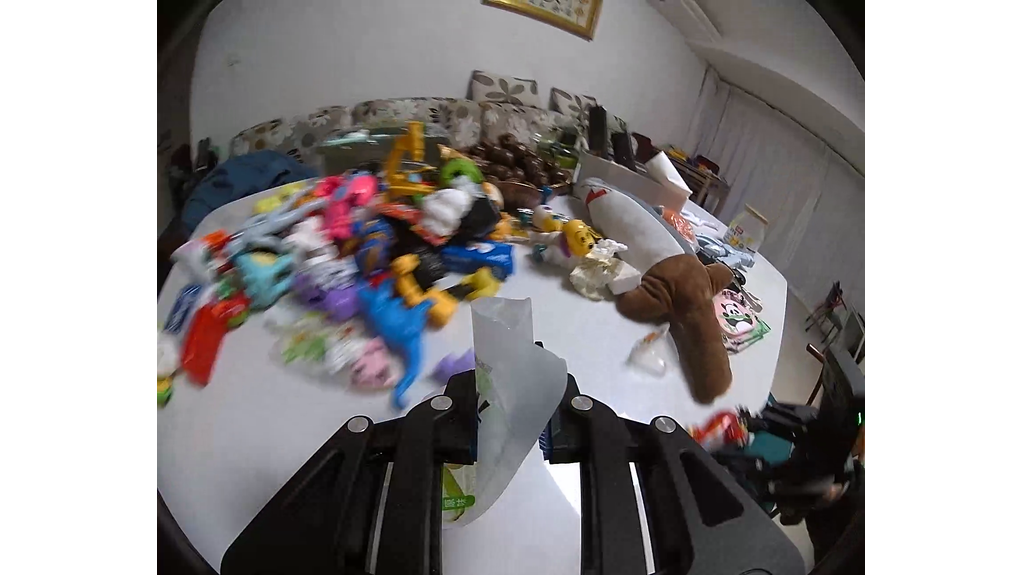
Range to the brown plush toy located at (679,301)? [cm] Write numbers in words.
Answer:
Twenty-eight centimetres
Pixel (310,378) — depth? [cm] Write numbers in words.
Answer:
Seventeen centimetres
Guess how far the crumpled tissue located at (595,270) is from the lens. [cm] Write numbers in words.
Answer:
Thirty-one centimetres
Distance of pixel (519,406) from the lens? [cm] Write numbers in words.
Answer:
Eight centimetres
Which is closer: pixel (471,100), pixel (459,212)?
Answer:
Pixel (459,212)
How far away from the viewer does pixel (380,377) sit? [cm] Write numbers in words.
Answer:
Eighteen centimetres
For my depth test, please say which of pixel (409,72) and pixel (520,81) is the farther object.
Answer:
Pixel (520,81)
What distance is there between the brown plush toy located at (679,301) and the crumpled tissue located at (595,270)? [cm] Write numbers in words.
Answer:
Eleven centimetres
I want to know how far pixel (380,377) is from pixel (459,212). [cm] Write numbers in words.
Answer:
Seventeen centimetres
